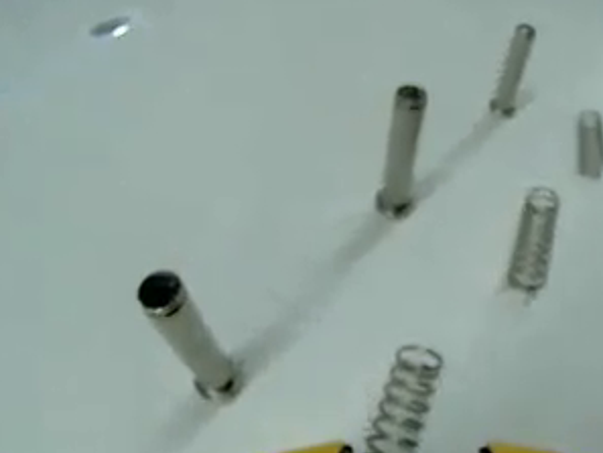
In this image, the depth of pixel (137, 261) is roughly 17.6 cm.
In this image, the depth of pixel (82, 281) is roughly 17.1 cm.
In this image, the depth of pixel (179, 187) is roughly 20.3 cm.
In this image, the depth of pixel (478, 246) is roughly 17.0 cm.
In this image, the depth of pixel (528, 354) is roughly 13.6 cm.
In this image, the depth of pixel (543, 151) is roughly 21.0 cm.
